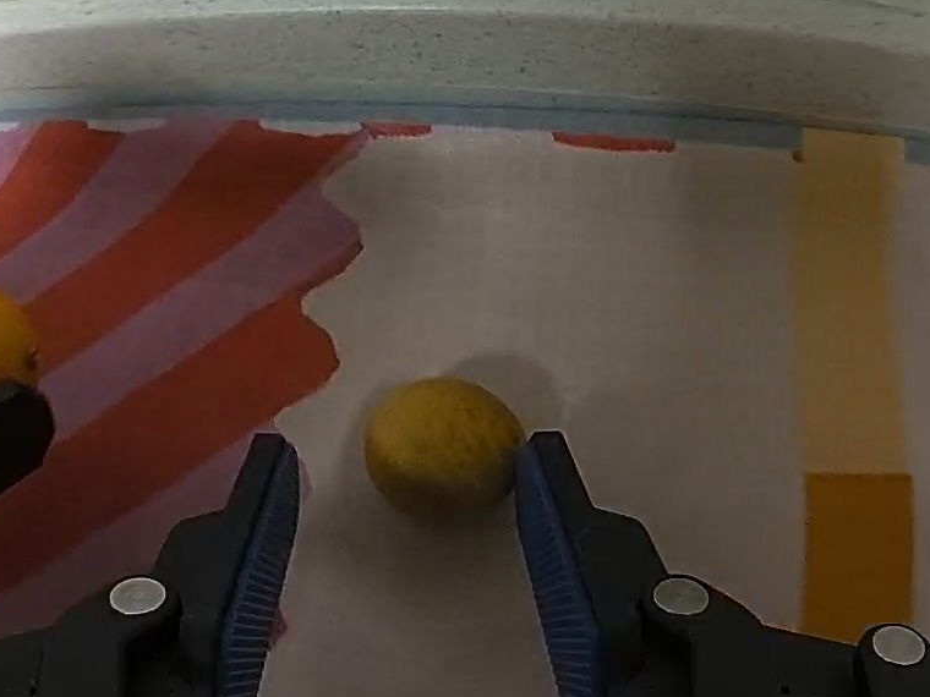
The brownish-yellow fruit near (439, 444) lies at roughly 121 mm from the camera.
The width of the brownish-yellow fruit near (439, 444) is 26 mm.
